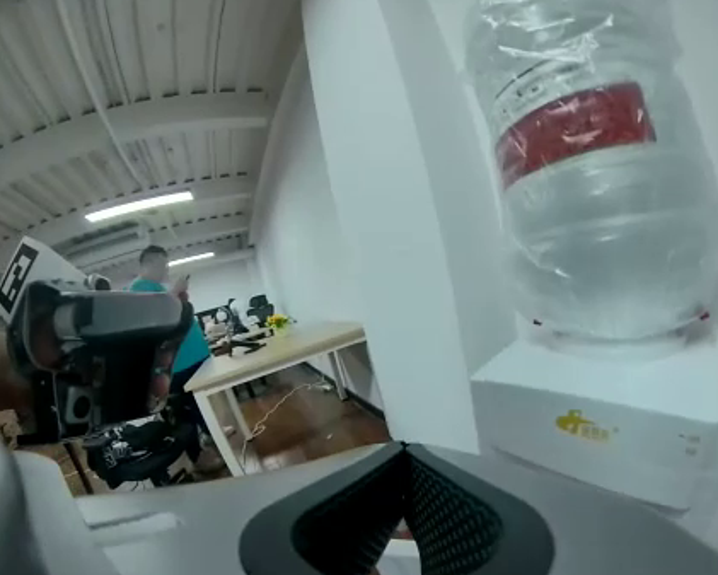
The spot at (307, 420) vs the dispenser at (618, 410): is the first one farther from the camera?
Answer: yes
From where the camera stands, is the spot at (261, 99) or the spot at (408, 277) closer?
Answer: the spot at (408, 277)
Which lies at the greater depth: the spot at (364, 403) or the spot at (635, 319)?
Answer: the spot at (364, 403)
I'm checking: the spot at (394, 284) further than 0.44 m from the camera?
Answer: yes
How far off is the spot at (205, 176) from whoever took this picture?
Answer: around 3.61 m
